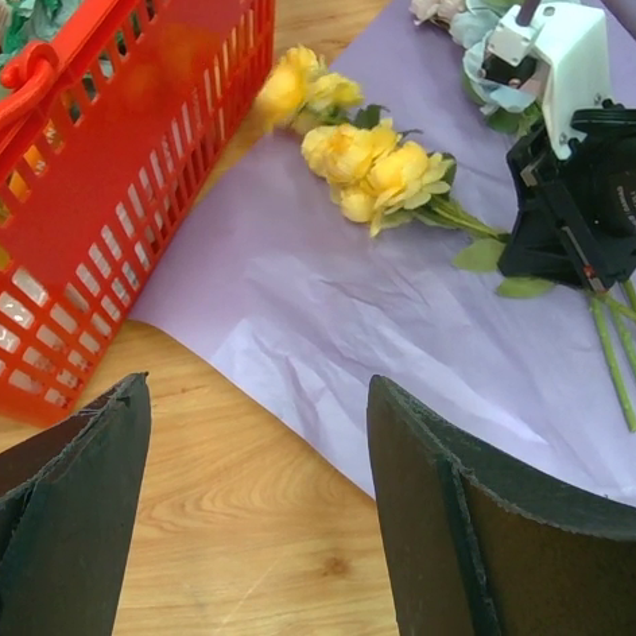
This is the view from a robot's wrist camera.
Question: The lilac paper at x=313, y=306 sits on which side of the fingers, left or right?
Answer: right

Question: Fingertips to the leafy flower stem at x=619, y=306: how far? I need it in millimeters.
Answer: roughly 365 mm

Question: How far away along the pointing direction is the lilac paper at x=313, y=306 from the gripper fingertips? I need it in millimeters.
Answer: roughly 188 mm

